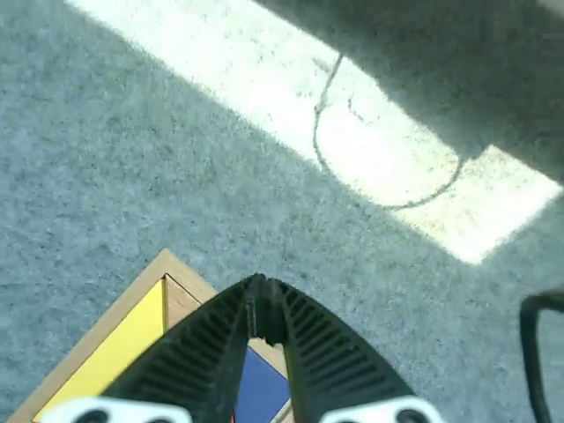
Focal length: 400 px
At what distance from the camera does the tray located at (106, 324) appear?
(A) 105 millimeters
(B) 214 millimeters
(B) 214 millimeters
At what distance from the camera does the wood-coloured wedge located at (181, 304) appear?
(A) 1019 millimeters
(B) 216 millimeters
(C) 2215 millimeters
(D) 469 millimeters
(B) 216 millimeters
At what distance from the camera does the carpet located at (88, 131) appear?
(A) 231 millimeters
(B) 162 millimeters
(A) 231 millimeters
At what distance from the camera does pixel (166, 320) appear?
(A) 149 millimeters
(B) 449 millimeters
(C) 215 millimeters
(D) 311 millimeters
(C) 215 millimeters
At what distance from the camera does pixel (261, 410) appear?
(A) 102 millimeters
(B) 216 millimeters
(B) 216 millimeters
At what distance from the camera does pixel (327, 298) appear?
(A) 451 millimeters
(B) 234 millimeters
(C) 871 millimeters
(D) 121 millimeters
(B) 234 millimeters
